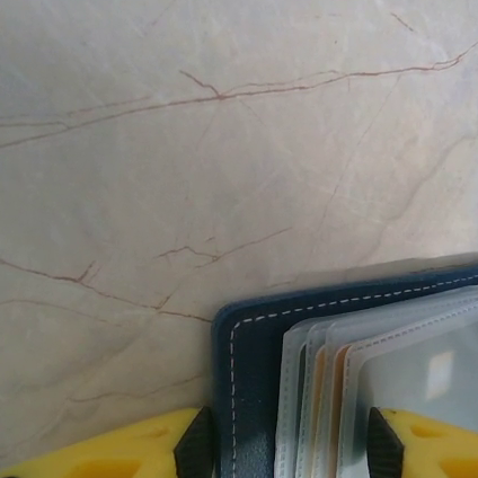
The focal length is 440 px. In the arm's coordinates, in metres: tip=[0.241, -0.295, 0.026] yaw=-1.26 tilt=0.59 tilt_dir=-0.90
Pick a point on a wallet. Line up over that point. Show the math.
Wallet: pixel (249, 327)
Where the gripper would land: (290, 431)
Gap right in the picture ≈ -0.006 m
Gap up in the picture ≈ 0.023 m
Picture right, in the arm's axes = (cos(yaw), sin(yaw)) = (cos(-1.26), sin(-1.26)) = (0.306, -0.952)
Picture up, in the arm's axes = (-sin(yaw), cos(yaw)) = (0.952, 0.306)
Move = gap right · picture right + gap up · picture up = -0.006 · (0.306, -0.952) + 0.023 · (0.952, 0.306) = (0.020, 0.013) m
Goal = tip + move = (0.241, -0.295) + (0.020, 0.013) = (0.261, -0.282) m
Distance to move = √(0.020² + 0.013²) = 0.024 m
Already lined up (within 0.02 m)? 0.024 ≥ 0.02, so no
